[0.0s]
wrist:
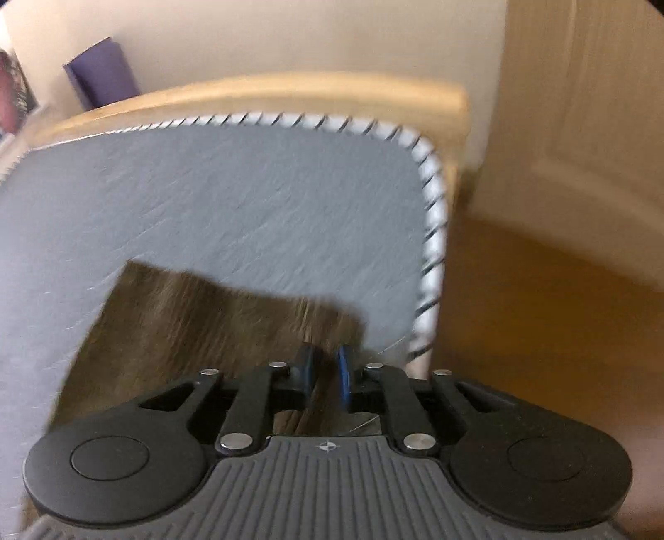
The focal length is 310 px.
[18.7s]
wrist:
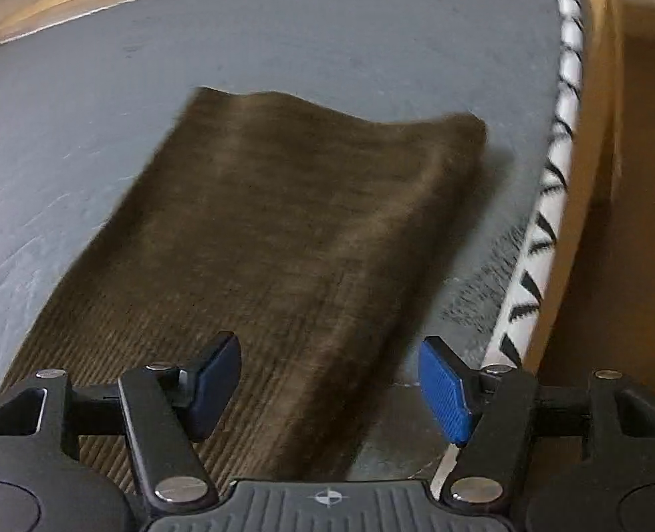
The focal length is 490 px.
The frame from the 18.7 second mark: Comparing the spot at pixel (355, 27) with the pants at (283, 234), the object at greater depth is the spot at pixel (355, 27).
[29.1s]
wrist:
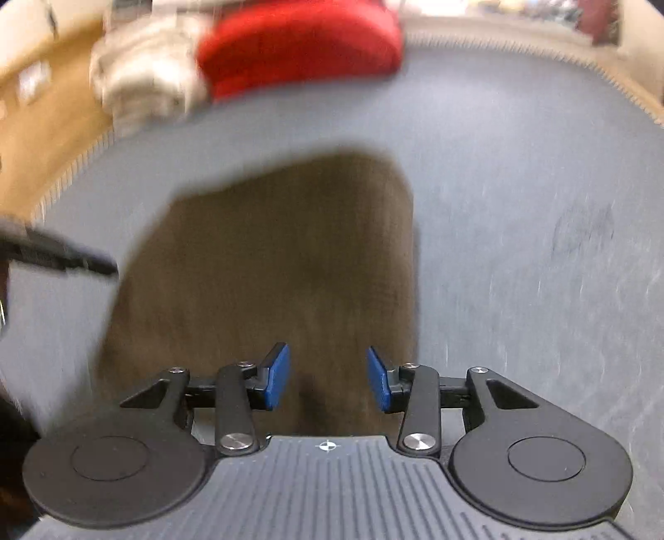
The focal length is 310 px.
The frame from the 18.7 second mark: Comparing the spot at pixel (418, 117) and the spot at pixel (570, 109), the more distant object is the spot at pixel (418, 117).
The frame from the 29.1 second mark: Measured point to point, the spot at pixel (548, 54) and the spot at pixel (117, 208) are 152.7 cm apart.
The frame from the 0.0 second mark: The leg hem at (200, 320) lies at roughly 18.6 cm from the camera.
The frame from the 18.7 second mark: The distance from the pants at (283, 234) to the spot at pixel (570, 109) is 17.9 cm.
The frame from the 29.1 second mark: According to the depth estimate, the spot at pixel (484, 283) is 27.9 cm from the camera.
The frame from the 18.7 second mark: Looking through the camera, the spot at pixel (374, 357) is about 23.1 cm away.
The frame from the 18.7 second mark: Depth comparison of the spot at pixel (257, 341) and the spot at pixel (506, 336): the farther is the spot at pixel (257, 341).
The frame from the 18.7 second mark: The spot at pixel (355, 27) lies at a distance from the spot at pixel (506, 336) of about 29.8 cm.
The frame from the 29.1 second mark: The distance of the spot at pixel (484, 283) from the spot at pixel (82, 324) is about 54.0 cm.
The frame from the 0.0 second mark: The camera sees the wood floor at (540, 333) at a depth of 60.5 cm.
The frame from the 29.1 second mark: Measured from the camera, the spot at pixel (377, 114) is 55.6 cm away.
